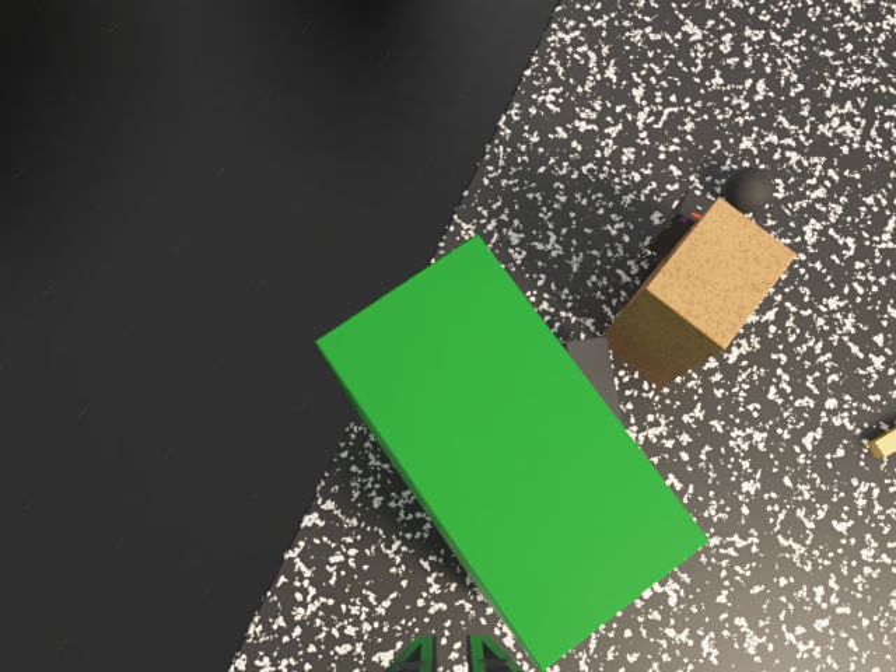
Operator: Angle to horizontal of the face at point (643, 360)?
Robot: 90 deg
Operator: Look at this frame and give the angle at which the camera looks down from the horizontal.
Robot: 76 deg
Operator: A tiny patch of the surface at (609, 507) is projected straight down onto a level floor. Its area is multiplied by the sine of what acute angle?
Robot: 90 deg
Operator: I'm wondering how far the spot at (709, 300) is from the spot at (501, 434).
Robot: 19.0 centimeters
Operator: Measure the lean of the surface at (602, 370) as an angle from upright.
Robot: 90 deg
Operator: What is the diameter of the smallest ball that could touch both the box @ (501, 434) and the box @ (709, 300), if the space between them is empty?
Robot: 8.9 centimeters
